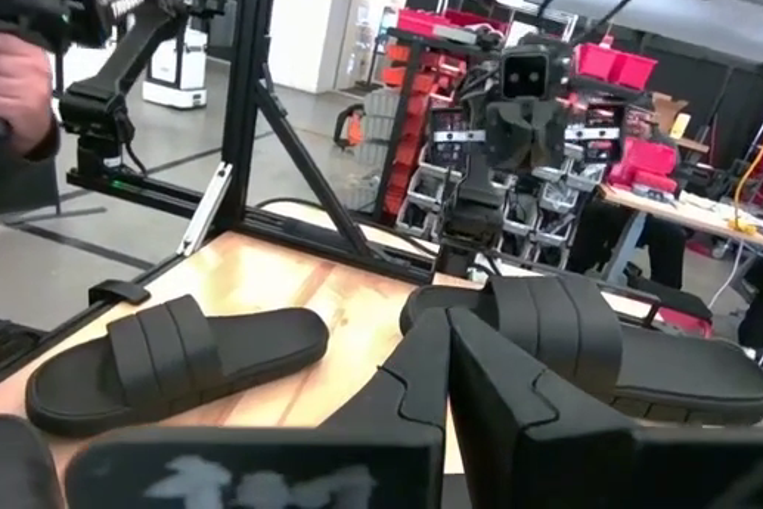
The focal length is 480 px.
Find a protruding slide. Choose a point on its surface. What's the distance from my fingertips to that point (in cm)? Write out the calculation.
Where the fingertips would meet: pixel (443, 327), depth ≈ 10.9 cm
Protruding slide: pixel (177, 359), depth ≈ 38.8 cm
Ahead = object depth - fingertip depth = 38.8 - 10.9 = 27.9 cm
Right of the fingertips ≈ -19.0 cm
Down from the fingertips ≈ 7.4 cm
Total distance = sqrt(ahead^2 + right^2 + down^2) = sqrt(27.9^2 + (-19.0)^2 + 7.4^2) = 34.6 cm
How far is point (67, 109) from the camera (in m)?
0.70
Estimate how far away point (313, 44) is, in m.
4.71
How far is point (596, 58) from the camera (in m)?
1.98
